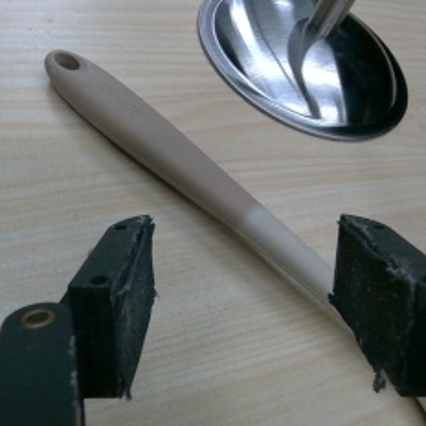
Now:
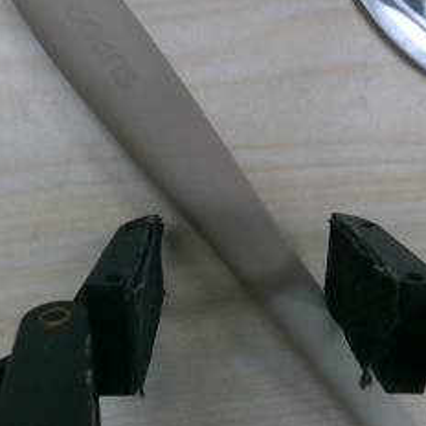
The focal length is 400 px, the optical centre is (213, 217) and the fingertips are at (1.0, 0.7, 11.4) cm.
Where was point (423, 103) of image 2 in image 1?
[293, 139]
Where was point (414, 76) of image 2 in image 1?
[283, 127]
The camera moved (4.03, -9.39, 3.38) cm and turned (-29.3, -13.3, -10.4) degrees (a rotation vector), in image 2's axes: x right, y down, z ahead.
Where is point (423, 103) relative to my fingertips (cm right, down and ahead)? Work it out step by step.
In image 1: (293, 139)
Lens distortion: small
Without the rotation = (293, 139) rotated by (29.3, 13.3, 10.4) degrees = (481, -110)
Shift in y = -110 - 103 = -213 px
Pixels from centre = -110 - 217 = -327 px
Depth = (focal length * move down - pixels from centre * move ahead) / shift = (400 * (-9.39) - (-327) * 3.38) / (-213) = (-3756 - (-1105.26)) / (-213) = -2650.74 / (-213) = 12.4 cm
Right of the camera = (x - centre x) * depth / focal length = (423 - 213) * 12.4 / 400 = 6.5 cm
Down from the camera = (y - centre y) * depth / focal length = (103 - 217) * 12.4 / 400 = -3.5 cm
Offset = (right, down, depth) - fingertips = (6.5, -3.5, 12.4) - (1.0, 0.7, 11.4) = (5.5, -4.2, 1.0) cm
Between the fingers? no
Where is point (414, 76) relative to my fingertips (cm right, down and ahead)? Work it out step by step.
In image 1: (283, 127)
Lens distortion: small
Without the rotation = (283, 127) rotated by (29.3, 13.3, 10.4) degrees = (473, -133)
Shift in y = -133 - 76 = -209 px
Pixels from centre = -133 - 217 = -350 px
Depth = (focal length * move down - pixels from centre * move ahead) / shift = (400 * (-9.39) - (-350) * 3.38) / (-209) = (-3756 - (-1183)) / (-209) = -2573 / (-209) = 12.3 cm
Right of the camera = (x - centre x) * depth / focal length = (414 - 213) * 12.3 / 400 = 6.2 cm
Down from the camera = (y - centre y) * depth / focal length = (76 - 217) * 12.3 / 400 = -4.3 cm
Offset = (right, down, depth) - fingertips = (6.2, -4.3, 12.3) - (1.0, 0.7, 11.4) = (5.2, -5.0, 0.9) cm
Between the fingers? no
